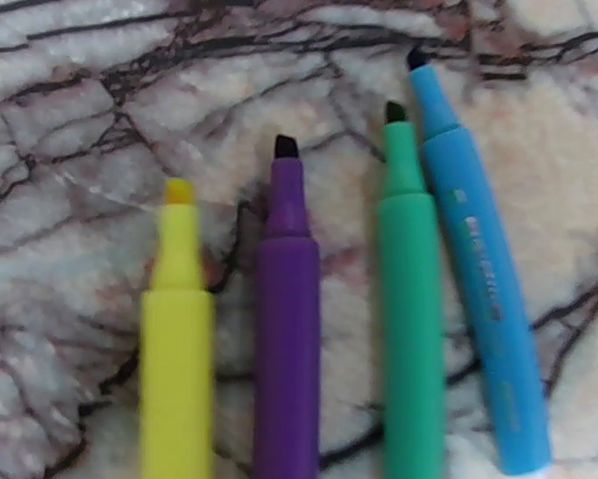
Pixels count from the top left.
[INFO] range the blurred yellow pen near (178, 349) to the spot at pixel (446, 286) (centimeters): 7
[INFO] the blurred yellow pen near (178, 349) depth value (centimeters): 12
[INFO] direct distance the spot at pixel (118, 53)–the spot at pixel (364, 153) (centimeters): 7
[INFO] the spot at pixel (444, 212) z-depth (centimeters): 15
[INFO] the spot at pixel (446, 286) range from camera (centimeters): 15
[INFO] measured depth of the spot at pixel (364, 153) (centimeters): 15
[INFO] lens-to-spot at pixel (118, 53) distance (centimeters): 14
